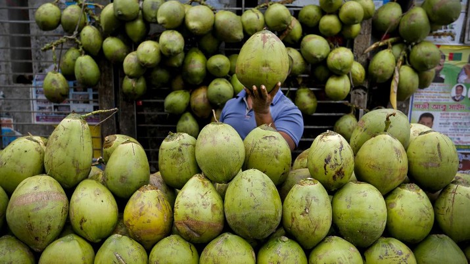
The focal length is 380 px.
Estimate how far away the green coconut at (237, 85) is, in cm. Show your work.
Endpoints: (231, 76), (241, 91)
Physical size ≈ 16.2 cm
Apparent size = √((241 − 231)² + (91 − 76)²) = 18 px
Depth = focal length × physical size / apparent size = 380 × 16.2 / 18 = 342.0 cm
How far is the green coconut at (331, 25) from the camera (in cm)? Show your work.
Endpoints: (318, 25), (342, 25)
Physical size ≈ 21.5 cm
Apparent size = 342 − 318 = 24 px
Depth = focal length × physical size / apparent size = 380 × 21.5 / 24 = 340.4 cm
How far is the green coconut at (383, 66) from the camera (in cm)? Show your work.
Endpoints: (381, 50), (381, 83)
Physical size ≈ 30.1 cm
Apparent size = 83 − 50 = 33 px
Depth = focal length × physical size / apparent size = 380 × 30.1 / 33 = 346.6 cm
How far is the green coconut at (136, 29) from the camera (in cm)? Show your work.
Endpoints: (127, 36), (146, 22)
Physical size ≈ 21.0 cm
Apparent size = √((146 − 127)² + (36 − 22)²) = 24 px
Depth = focal length × physical size / apparent size = 380 × 21.0 / 24 = 332.5 cm
